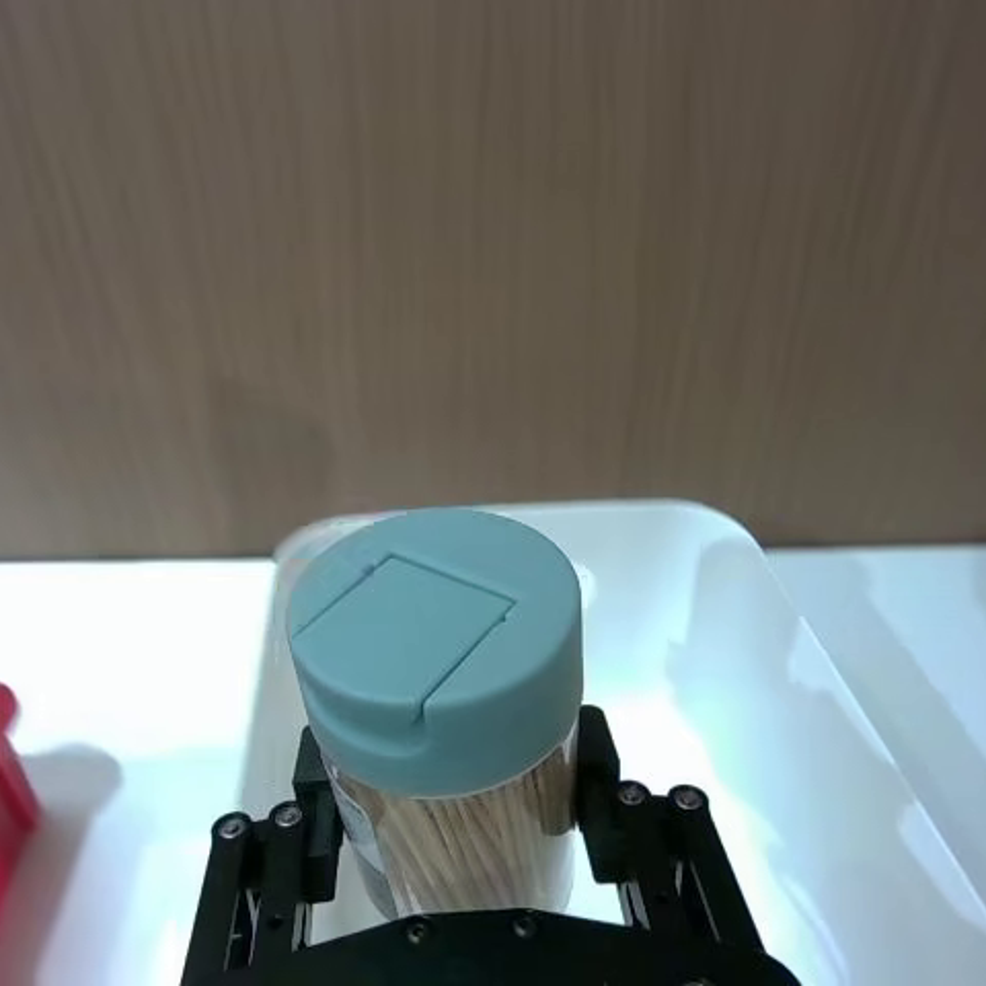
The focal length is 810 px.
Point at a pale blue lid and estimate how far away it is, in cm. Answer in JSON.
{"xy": [432, 625], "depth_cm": 11.5}
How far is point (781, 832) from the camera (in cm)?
31.0
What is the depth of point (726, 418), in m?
0.440
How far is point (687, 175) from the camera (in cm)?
36.4
